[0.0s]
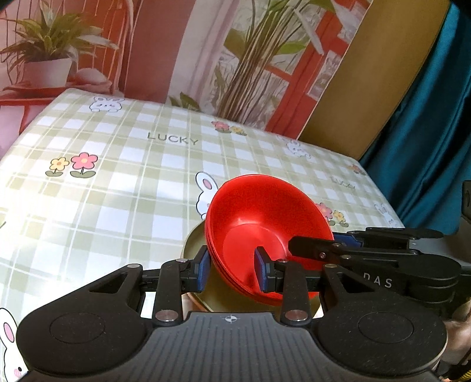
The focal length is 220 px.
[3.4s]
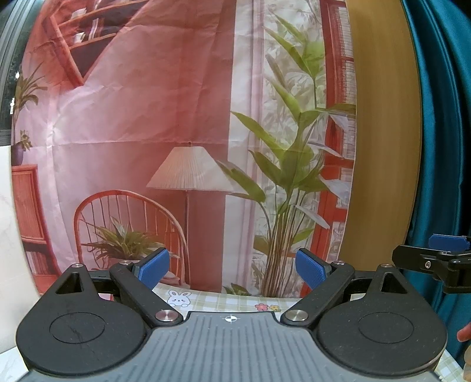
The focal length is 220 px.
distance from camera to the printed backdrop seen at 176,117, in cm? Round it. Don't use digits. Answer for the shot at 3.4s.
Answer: fifty-six centimetres
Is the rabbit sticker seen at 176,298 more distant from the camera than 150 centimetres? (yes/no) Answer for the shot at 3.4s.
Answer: no
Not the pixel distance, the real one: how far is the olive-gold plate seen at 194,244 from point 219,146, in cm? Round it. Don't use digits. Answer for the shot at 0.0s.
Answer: twenty-six centimetres
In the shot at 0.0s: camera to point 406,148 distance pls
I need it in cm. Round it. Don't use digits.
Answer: fifty-seven centimetres
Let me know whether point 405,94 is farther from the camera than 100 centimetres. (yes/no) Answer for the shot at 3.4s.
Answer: no
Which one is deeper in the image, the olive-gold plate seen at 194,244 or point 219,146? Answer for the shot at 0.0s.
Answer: point 219,146
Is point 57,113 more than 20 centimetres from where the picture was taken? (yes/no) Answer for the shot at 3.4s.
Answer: yes
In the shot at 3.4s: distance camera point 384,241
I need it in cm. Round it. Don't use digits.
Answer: sixty-eight centimetres
